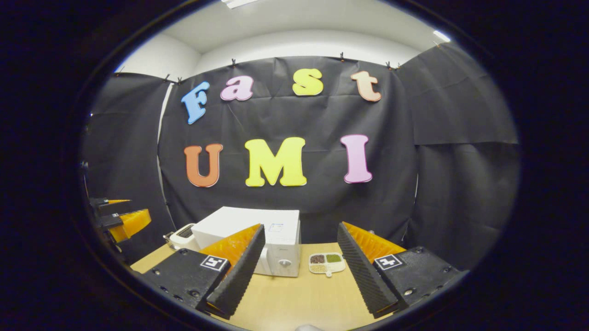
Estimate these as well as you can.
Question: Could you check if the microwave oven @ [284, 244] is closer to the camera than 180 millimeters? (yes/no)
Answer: No.

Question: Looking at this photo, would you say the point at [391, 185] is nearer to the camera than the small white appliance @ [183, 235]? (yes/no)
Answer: No.

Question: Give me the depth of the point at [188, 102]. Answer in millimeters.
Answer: 719 millimeters.

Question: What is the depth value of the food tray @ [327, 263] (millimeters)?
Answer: 526 millimeters.

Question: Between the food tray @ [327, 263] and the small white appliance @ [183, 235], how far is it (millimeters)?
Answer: 669 millimeters.

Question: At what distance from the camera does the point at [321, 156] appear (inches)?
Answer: 31.2 inches.

